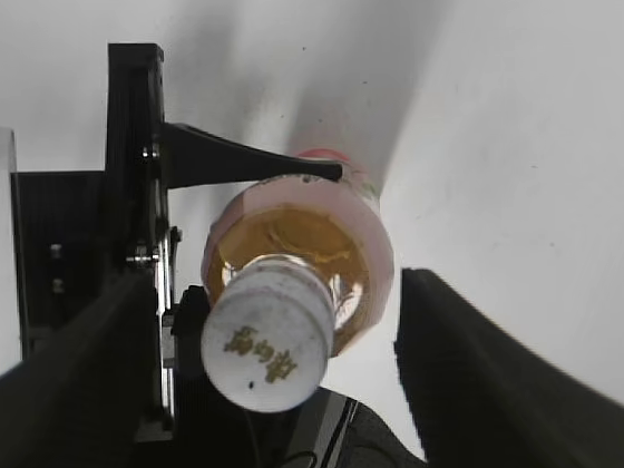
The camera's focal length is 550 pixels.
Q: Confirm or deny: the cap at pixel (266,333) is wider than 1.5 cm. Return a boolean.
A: True
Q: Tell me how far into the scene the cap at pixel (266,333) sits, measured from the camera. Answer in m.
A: 0.117
